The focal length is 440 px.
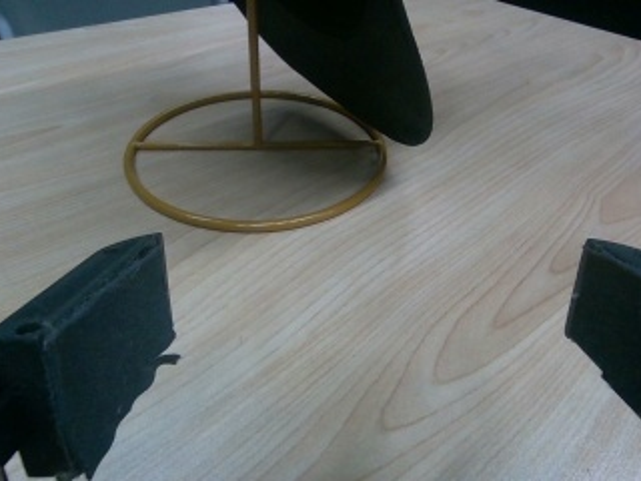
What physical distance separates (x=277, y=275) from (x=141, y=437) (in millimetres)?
83

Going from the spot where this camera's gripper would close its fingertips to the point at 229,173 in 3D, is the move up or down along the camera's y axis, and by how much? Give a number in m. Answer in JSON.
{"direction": "up", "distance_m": 0.047}

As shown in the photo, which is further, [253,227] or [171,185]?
[171,185]

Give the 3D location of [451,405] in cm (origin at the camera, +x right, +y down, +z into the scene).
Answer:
(4.7, 5.9, 15.4)

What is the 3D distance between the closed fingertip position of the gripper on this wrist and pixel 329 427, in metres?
0.066

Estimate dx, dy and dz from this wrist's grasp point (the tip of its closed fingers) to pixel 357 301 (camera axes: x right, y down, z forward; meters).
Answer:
(0.004, 0.019, 0.075)

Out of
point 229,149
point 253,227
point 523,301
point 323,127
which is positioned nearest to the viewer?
point 523,301

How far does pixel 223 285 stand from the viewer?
19.2 centimetres

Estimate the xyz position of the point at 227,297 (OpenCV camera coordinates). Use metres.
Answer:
(-0.040, 0.024, 0.187)

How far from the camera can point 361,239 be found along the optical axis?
218mm

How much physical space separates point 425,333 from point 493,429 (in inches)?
1.70

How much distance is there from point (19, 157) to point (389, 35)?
228 millimetres

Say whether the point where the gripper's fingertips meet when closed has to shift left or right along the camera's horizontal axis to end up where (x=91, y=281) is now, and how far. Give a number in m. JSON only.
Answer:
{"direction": "left", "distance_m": 0.050}

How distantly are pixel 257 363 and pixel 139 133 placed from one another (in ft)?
0.610

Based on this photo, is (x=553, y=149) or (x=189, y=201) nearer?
(x=189, y=201)

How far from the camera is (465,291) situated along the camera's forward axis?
0.636ft

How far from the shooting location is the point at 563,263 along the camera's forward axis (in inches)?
8.25

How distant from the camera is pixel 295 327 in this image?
0.177 metres

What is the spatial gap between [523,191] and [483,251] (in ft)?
0.213

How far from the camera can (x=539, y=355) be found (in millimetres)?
170

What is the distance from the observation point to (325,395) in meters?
0.156

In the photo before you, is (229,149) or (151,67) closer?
(229,149)

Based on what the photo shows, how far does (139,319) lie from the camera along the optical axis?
0.080 meters

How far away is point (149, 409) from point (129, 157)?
16.2 centimetres

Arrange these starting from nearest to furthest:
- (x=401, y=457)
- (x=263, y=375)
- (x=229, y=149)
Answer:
1. (x=401, y=457)
2. (x=263, y=375)
3. (x=229, y=149)

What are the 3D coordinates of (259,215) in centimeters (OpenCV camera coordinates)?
(-3.2, -1.3, 22.8)

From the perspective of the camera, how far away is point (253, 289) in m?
0.192
